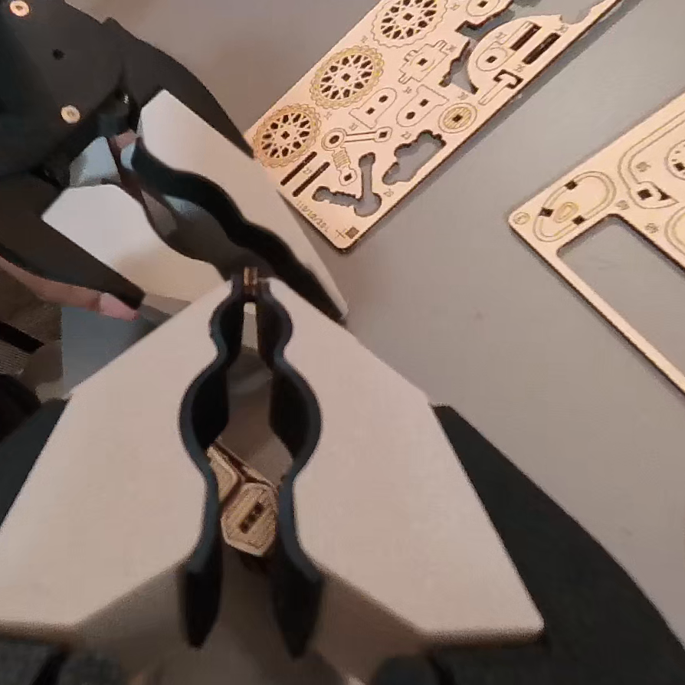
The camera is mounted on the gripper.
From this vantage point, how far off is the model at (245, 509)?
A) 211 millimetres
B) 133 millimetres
A)
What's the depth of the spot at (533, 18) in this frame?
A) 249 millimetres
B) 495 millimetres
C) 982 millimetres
A)
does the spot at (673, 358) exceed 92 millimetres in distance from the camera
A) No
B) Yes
B)
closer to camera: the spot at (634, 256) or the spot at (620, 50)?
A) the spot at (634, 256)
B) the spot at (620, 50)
A)
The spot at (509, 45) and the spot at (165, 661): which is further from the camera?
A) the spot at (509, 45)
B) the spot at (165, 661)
A)
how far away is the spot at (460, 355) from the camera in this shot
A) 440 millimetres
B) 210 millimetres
B)
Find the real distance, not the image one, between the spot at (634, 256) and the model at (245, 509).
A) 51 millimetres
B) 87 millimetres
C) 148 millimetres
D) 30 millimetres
C)
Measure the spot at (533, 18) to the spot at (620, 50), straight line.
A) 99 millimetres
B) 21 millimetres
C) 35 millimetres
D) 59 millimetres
C)
